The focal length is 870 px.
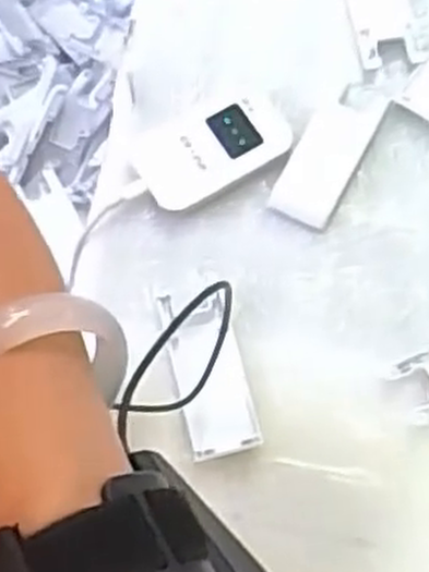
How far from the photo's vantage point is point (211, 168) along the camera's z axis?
54.9 centimetres

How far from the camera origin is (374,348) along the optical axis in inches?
19.99

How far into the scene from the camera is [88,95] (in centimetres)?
73.2

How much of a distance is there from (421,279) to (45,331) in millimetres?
320

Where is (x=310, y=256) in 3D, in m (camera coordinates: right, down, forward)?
(0.060, -0.018, 0.538)

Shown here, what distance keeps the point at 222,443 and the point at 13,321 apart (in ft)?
0.808

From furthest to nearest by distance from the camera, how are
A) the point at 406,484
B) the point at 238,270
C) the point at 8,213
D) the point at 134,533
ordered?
the point at 238,270
the point at 406,484
the point at 8,213
the point at 134,533

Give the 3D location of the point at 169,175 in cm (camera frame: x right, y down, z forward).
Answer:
(-2.8, -7.0, 54.8)

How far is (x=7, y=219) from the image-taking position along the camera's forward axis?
0.949 ft

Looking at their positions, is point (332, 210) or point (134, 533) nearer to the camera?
point (134, 533)

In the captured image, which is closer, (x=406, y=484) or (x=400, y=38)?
(x=406, y=484)

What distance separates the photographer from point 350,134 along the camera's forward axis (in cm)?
56.4

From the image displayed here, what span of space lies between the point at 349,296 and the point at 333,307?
1.2 cm

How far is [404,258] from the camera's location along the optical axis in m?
0.533

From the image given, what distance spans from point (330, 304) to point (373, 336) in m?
0.032

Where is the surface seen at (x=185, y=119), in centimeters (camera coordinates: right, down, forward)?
(-1.9, -11.0, 56.7)

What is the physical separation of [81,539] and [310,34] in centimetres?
44.8

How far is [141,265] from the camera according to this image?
1.781ft

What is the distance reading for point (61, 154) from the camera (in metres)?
0.742

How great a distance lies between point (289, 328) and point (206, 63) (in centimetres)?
19.9

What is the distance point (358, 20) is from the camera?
1.931 feet

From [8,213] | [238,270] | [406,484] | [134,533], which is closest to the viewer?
[134,533]

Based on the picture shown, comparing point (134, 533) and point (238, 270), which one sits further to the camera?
point (238, 270)
